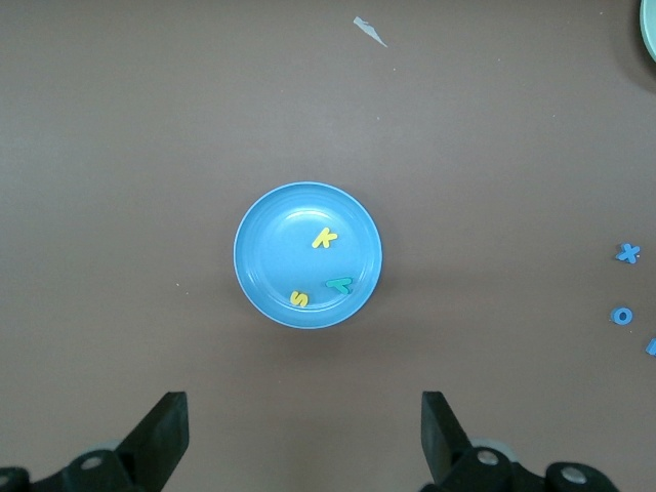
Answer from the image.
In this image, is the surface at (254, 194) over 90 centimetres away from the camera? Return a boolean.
False
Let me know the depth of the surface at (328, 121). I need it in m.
0.526 metres.
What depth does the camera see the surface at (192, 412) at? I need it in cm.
58.8 centimetres.
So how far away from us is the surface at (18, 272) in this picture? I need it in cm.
56.5 centimetres.
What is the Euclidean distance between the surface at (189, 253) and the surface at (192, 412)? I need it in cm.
23.9 centimetres.
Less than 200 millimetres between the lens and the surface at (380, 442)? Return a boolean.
False
